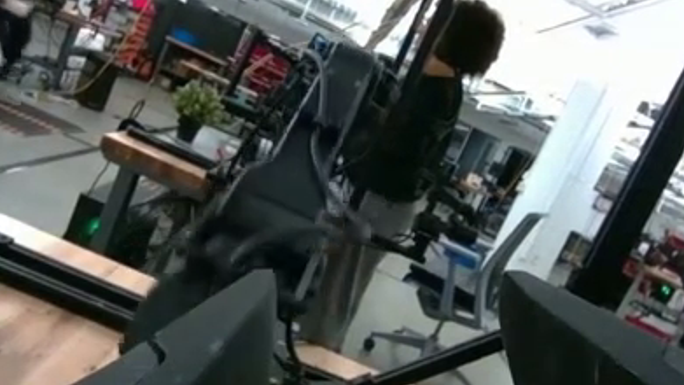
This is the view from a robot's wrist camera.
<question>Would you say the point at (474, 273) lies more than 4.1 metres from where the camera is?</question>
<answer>No</answer>
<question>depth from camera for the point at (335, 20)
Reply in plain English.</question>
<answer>I'd estimate 5.2 metres.</answer>
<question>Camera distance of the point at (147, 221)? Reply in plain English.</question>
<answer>Looks like 2.3 metres.</answer>
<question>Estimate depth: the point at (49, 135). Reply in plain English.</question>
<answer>I'd estimate 4.6 metres.</answer>
